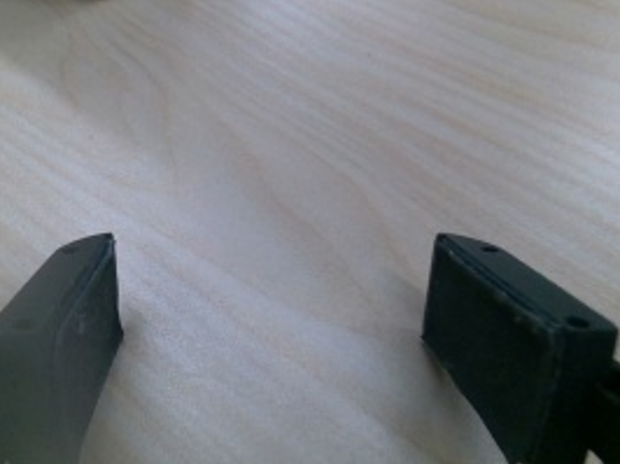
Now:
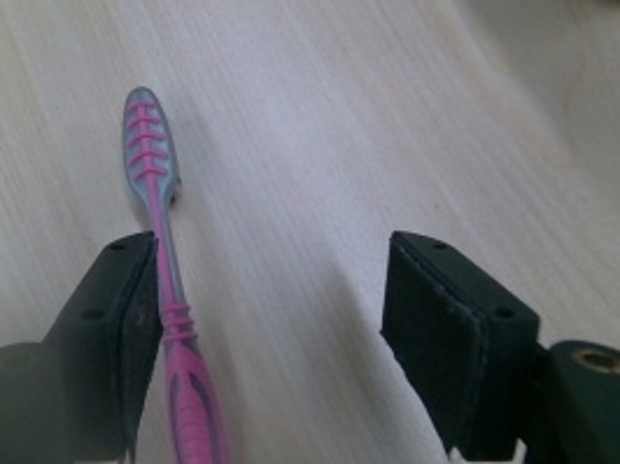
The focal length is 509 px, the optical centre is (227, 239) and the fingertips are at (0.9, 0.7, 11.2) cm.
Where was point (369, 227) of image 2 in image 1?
out of view
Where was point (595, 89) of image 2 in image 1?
[87, 56]
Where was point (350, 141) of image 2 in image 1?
out of view
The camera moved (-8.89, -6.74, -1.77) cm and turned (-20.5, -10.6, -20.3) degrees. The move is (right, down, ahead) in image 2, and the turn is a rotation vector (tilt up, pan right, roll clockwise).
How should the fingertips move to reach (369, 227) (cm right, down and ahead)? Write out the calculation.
Same point in image 1: out of view, so can't triangulate
Estimated depth ≈ 13.7 cm
Right of the camera = (x - centre x) × depth / focal length = (369 - 227) × 13.7 / 509 = 3.8 cm
Down from the camera = (y - centre y) × depth / focal length = (227 - 239) × 13.7 / 509 = -0.3 cm
From the fingertips = (right, down, depth) - fingertips = (3.8, -0.3, 13.7) - (0.9, 0.7, 11.2) = (2.9, -1.0, 2.5) cm
Would the fingertips close on that exact spot? no
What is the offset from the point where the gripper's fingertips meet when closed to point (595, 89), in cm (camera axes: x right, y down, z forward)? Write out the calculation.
Same point in image 1: (87, 56)
Lens distortion: small
Without the rotation = (87, 56) rotated by (20.5, 10.6, 20.3) degrees = (286, -212)
Shift in x = 286 - 595 = -309 px
Pixels from centre = 286 - 227 = 59 px
Depth = (focal length × move right - pixels from centre × move ahead) / shift = (509 × (-8.89) - 59 × (-1.77)) / (-309) = (-4525.01 - (-104.43)) / (-309) = -4420.58 / (-309) = 14.3 cm
Right of the camera ≈ 10.5 cm
Down from the camera ≈ -4.3 cm
From the fingertips = (right, down, depth) - fingertips = (10.5, -4.3, 14.3) - (0.9, 0.7, 11.2) = (9.6, -5.0, 3.1) cm
Would the fingertips close on that exact spot? no
